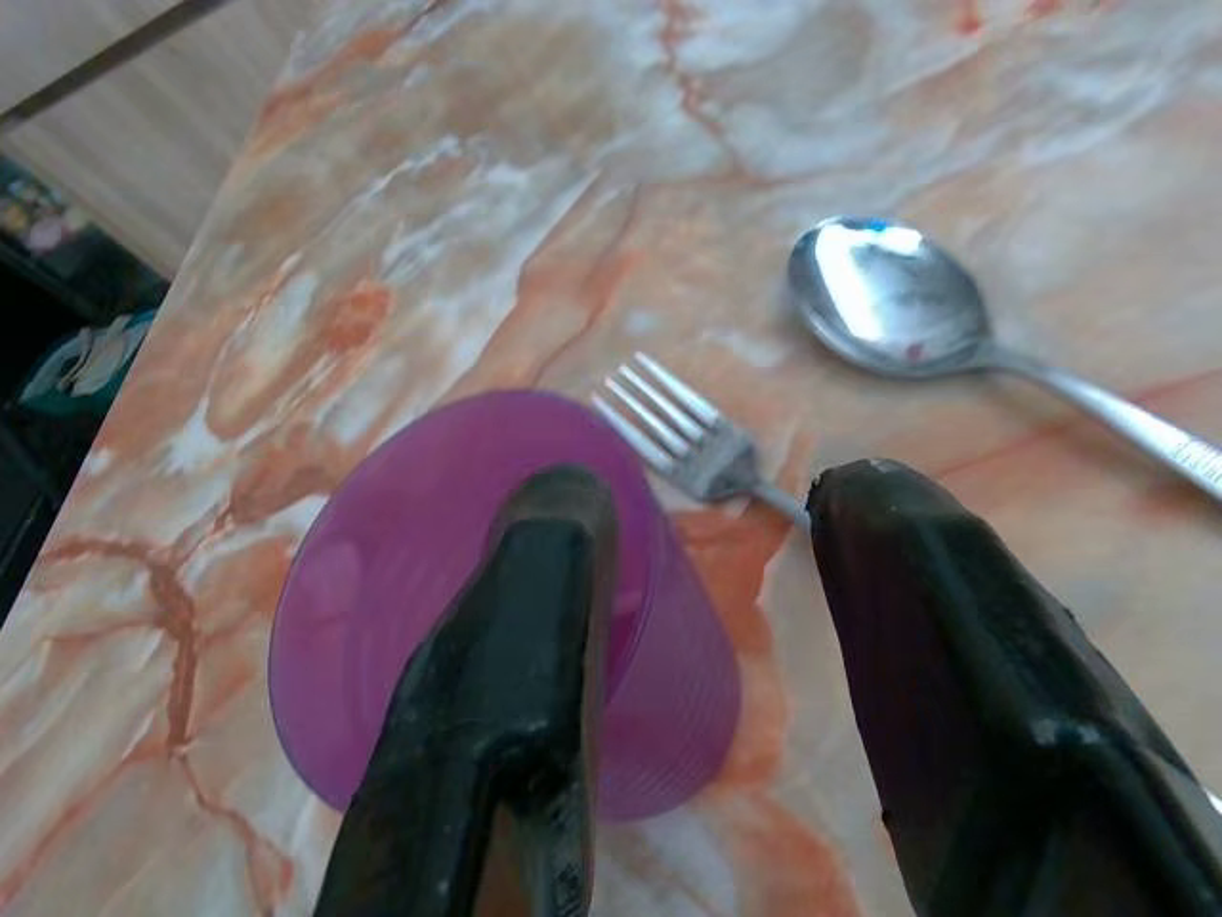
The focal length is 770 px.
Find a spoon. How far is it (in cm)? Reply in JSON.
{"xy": [884, 297], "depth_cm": 19.9}
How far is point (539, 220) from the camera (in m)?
0.32
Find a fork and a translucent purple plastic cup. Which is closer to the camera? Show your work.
Fork: at (680, 434), depth ≈ 22.7 cm
Translucent purple plastic cup: at (392, 549), depth ≈ 14.4 cm
Comparison: 14.4 < 22.7
Answer: translucent purple plastic cup
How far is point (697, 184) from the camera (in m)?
0.29
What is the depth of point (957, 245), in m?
0.22
